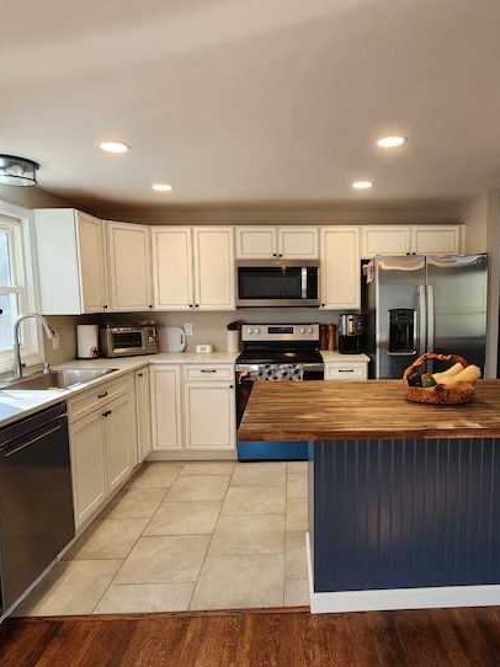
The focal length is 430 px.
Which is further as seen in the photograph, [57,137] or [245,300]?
[245,300]

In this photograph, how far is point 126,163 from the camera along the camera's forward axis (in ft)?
9.67

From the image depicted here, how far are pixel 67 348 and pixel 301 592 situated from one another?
2.87 meters

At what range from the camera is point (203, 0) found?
1.37 m

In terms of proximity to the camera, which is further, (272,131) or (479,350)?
(479,350)

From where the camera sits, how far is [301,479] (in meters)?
3.42

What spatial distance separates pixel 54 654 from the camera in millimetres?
1810

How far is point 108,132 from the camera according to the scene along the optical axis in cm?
243

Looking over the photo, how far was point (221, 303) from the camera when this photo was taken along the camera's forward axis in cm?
418

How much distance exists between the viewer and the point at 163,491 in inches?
131

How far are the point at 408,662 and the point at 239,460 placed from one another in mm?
2388

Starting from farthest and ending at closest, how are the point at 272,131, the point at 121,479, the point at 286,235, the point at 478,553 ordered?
the point at 286,235, the point at 121,479, the point at 272,131, the point at 478,553

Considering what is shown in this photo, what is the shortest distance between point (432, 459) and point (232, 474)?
2.10 m

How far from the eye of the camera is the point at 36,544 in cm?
220

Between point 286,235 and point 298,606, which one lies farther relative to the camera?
point 286,235

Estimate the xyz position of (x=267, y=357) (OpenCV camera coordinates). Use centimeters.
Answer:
(19, 24, 406)

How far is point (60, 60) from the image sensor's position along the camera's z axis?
1733mm

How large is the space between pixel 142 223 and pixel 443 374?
3.46 meters

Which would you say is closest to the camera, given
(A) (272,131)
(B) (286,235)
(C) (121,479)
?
(A) (272,131)

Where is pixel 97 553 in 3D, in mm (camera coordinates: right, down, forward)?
(-866, 1280, 2552)

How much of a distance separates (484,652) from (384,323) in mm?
2401

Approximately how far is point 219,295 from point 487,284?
7.81 feet

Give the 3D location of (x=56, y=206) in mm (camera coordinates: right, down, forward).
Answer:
(-1649, -1090, 3949)
